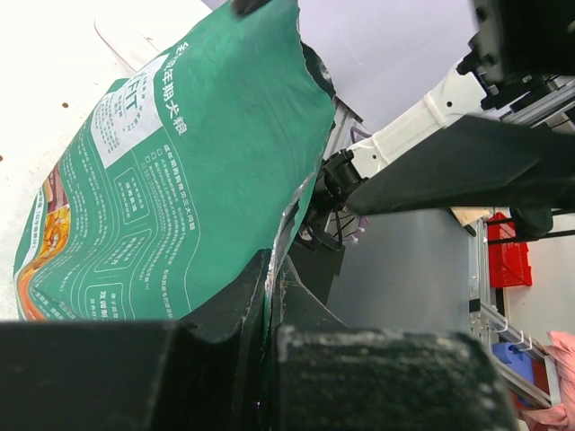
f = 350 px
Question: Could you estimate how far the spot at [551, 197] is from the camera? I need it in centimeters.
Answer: 12.5 cm

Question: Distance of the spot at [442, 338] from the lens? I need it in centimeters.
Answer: 3.3 cm

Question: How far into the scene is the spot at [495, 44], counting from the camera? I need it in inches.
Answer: 5.8 in

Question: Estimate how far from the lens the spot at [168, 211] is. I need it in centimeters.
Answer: 18.8 cm

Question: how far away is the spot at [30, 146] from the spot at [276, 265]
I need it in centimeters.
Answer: 44.2 cm

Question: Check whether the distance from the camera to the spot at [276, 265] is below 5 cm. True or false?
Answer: False

